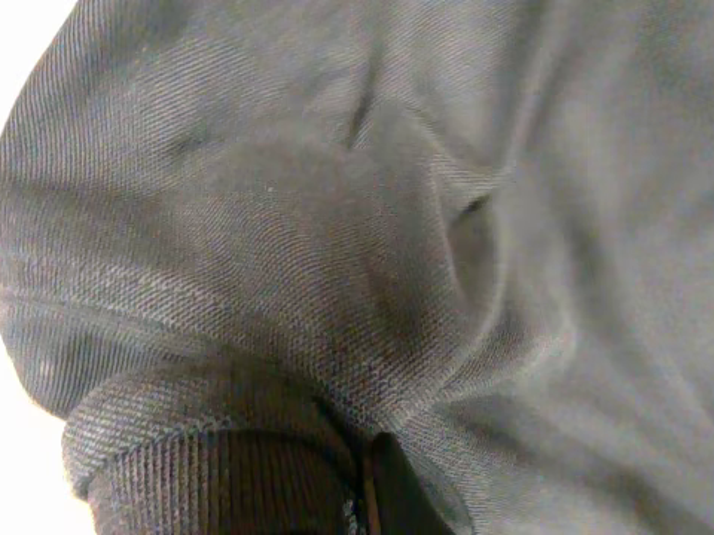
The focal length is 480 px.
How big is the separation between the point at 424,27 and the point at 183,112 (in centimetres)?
7.9

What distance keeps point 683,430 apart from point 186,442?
206 mm

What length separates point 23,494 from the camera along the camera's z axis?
145 mm

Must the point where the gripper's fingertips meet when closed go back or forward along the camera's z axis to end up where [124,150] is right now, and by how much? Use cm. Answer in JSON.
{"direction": "forward", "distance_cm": 2.5}

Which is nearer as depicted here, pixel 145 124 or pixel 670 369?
pixel 145 124

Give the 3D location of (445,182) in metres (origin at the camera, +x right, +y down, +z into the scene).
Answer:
(0.028, -0.028, 0.156)

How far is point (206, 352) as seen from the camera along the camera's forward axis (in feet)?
0.335

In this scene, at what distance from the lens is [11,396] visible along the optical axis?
13.7cm

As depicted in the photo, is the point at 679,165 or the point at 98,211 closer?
the point at 98,211

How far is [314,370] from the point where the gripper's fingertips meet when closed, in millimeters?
16

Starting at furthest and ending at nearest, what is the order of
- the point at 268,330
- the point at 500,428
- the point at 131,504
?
1. the point at 500,428
2. the point at 268,330
3. the point at 131,504

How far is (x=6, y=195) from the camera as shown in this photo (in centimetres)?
11.2

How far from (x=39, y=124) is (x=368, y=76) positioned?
9.0 cm

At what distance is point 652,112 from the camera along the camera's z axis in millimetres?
181

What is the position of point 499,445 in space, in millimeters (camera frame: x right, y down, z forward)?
(49, 62, 167)

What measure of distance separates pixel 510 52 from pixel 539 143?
0.033 metres

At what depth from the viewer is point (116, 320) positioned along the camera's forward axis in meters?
0.102

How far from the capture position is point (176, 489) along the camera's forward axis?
0.255 ft

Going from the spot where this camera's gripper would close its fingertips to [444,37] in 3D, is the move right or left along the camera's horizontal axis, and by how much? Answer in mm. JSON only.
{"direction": "right", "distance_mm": 30}

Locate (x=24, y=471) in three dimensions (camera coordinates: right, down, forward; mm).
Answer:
(-101, 62, 143)

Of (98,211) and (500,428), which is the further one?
(500,428)

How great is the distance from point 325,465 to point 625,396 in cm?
16.1

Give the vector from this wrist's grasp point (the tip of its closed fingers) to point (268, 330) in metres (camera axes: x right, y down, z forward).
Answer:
(-0.017, -0.020, 0.010)

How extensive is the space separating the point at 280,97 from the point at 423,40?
0.050m

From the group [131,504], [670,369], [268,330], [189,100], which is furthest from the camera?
[670,369]

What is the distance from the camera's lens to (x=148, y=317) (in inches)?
4.00

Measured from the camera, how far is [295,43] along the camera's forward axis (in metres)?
0.139
